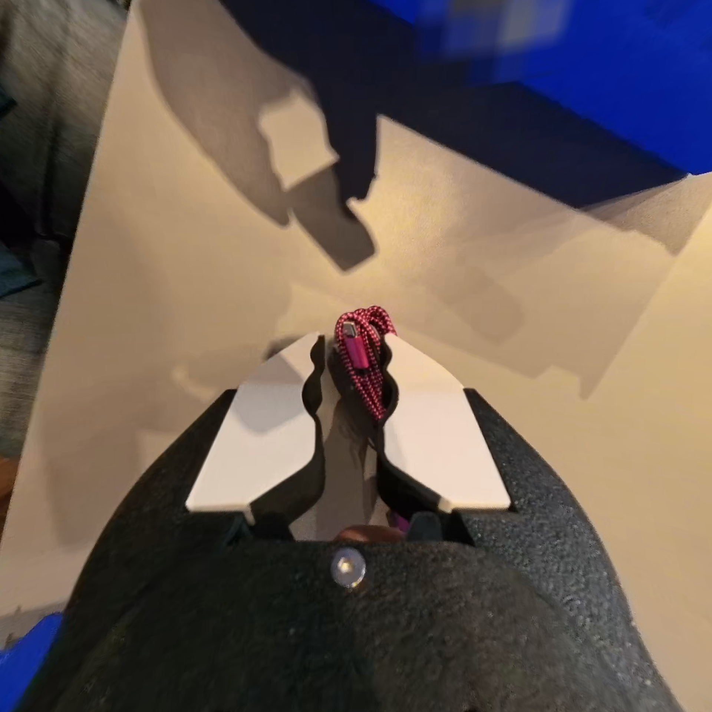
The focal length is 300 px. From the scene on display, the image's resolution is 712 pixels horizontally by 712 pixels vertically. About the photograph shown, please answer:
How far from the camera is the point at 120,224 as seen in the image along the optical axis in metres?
0.153

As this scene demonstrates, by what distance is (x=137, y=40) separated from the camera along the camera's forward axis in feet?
0.451

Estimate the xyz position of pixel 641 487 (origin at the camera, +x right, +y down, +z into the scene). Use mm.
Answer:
(183, 84, 191)

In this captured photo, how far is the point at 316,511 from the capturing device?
0.621 ft

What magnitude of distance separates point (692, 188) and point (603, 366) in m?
0.101

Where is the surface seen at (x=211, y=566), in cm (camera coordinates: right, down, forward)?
(-2.4, 3.5, 5.0)

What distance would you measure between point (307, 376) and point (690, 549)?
0.290 m

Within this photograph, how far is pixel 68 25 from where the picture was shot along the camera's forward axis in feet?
0.784

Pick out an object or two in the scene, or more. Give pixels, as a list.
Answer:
- bundled magenta braided cable (366, 369)

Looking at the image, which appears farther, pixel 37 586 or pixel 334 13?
pixel 37 586

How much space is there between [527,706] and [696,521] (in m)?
0.268

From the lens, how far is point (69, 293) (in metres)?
0.159

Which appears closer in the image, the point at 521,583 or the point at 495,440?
the point at 521,583

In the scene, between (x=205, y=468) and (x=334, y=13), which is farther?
(x=334, y=13)

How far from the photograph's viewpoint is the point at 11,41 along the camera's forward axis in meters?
0.231

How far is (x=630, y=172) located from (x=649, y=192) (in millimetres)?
15

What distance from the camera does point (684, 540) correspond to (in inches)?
7.87

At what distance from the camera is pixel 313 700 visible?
0.123 feet
